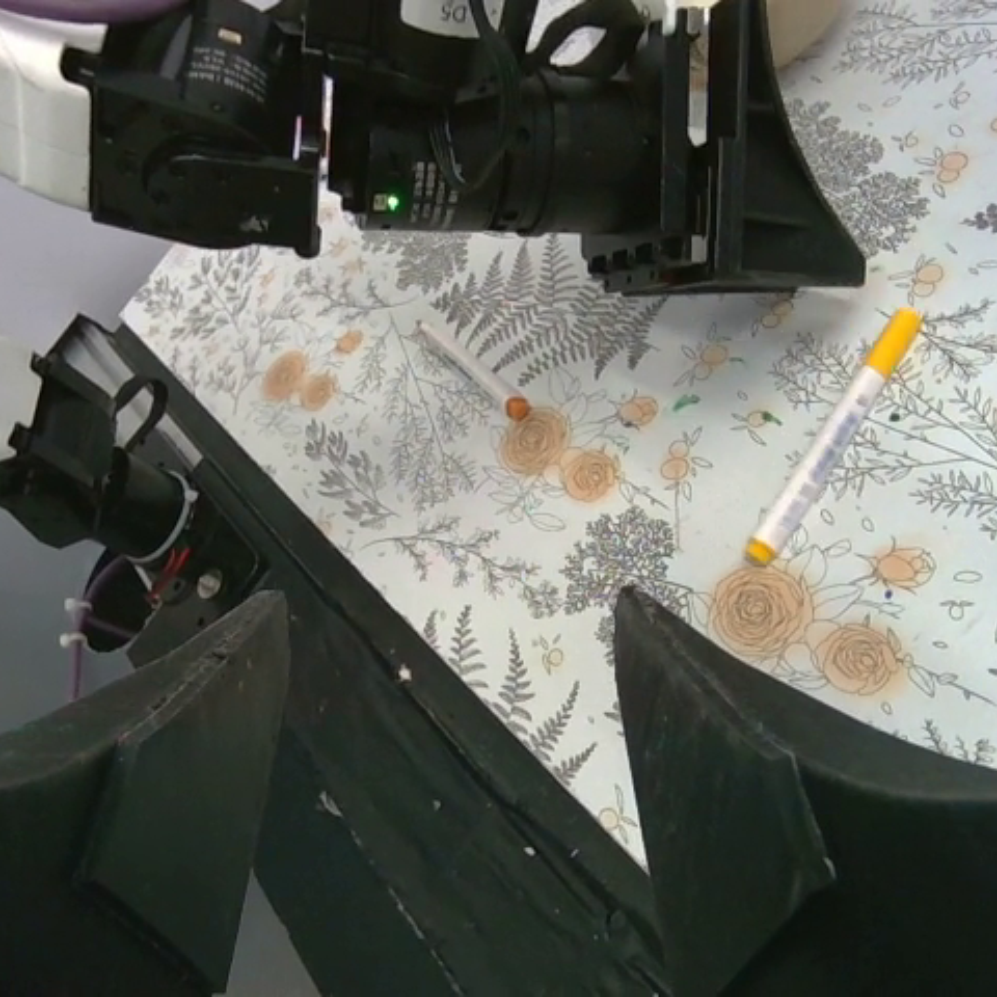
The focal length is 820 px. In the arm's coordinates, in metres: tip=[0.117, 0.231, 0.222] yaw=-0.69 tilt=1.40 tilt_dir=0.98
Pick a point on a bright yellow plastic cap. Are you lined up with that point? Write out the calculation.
Bright yellow plastic cap: at (900, 333)
Going straight down, the gripper lands at: (751, 786)
Gap right in the image ~ 0.093 m
Gap up in the image ~ 0.174 m
Image right, in the arm's axes = (cos(yaw), sin(yaw)) = (cos(-0.69), sin(-0.69)) = (0.771, -0.637)
Image up, in the arm's axes = (-sin(yaw), cos(yaw)) = (0.637, 0.771)
Move = gap right * image right + gap up * image up = 0.093 * (0.771, -0.637) + 0.174 * (0.637, 0.771) = (0.183, 0.075) m
Goal = tip + move = (0.117, 0.231) + (0.183, 0.075) = (0.300, 0.306) m
Distance to move = sqrt(0.183**2 + 0.075**2) = 0.198 m
Lined up (within 0.02 m)? 0.198 >= 0.02, so no
